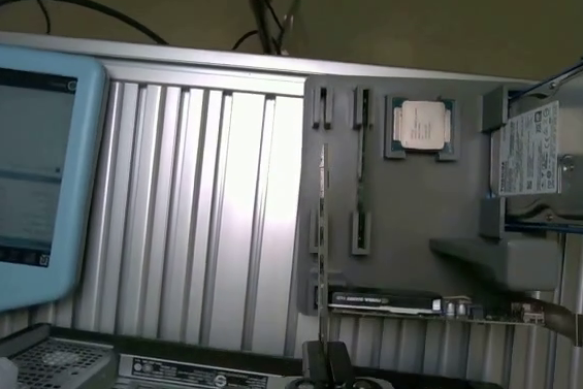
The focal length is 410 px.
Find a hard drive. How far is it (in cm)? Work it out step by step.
Pixel: (557, 150)
Endpoints: (556, 77), (556, 229)
Size in the image = 229 - 77 = 152 px
Physical size ≈ 10.5 cm
Depth = focal length × physical size / size in the image = 410 × 10.5 / 152 = 28.3 cm
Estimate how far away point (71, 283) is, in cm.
34.0
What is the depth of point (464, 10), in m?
1.23
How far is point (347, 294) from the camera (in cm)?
29.6
